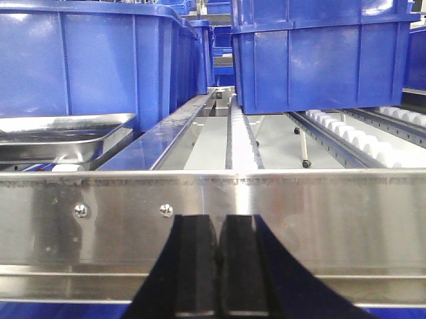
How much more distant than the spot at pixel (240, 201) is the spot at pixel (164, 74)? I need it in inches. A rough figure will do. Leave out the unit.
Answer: 11
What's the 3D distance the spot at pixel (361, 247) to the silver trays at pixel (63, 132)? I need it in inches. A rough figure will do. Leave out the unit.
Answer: 14
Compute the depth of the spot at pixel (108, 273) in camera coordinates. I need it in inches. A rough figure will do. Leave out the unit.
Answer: 9
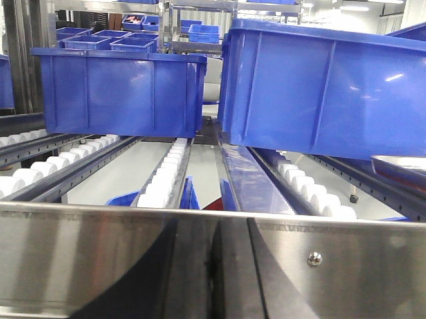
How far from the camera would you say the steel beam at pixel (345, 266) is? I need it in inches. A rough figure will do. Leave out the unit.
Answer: 8
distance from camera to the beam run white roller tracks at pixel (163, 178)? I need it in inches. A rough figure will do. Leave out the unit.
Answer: 15
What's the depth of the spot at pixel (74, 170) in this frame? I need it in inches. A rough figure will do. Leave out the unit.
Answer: 17
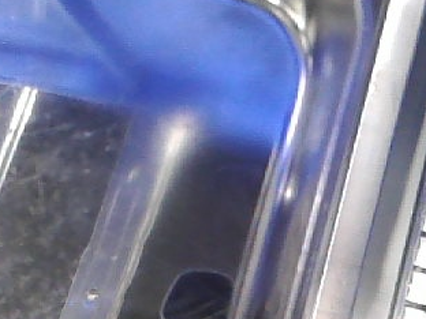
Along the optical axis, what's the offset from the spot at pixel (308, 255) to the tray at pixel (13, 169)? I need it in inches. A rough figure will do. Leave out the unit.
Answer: 5
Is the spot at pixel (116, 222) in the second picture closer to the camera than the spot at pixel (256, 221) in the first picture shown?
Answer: no
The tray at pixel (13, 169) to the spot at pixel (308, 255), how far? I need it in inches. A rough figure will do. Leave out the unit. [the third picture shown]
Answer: 6
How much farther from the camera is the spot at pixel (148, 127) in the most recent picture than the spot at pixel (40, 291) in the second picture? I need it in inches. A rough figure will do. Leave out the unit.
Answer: 2
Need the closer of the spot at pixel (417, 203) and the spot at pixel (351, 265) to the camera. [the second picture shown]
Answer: spot at pixel (351, 265)
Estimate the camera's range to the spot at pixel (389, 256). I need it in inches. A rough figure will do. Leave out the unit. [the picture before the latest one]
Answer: 8
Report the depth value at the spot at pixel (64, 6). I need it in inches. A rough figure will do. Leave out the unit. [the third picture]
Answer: 7
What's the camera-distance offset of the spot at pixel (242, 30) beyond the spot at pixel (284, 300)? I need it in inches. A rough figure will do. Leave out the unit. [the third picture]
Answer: 2
